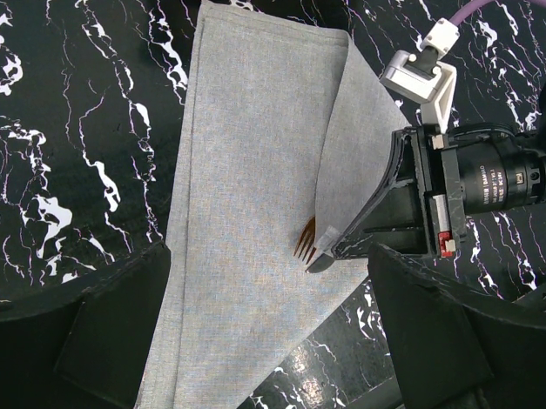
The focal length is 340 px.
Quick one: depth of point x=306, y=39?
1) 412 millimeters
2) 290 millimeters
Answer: 1
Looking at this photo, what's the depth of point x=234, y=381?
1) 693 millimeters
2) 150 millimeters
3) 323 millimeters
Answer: 3
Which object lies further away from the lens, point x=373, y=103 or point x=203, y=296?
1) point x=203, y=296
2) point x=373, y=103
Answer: 2
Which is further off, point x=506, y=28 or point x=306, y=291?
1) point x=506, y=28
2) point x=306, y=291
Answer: 1
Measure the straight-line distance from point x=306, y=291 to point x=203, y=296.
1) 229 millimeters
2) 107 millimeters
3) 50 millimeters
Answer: 2
